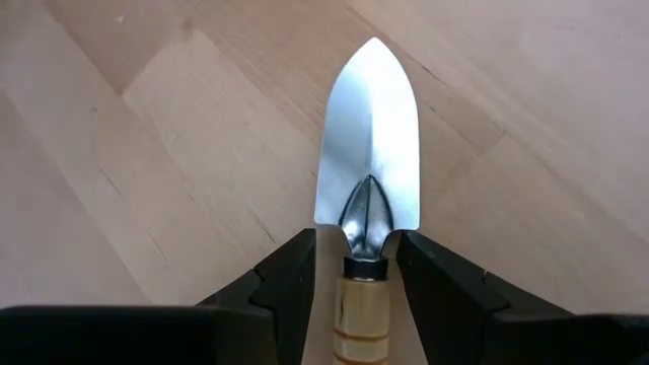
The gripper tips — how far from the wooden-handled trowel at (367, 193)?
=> Estimated at 1.8 centimetres.
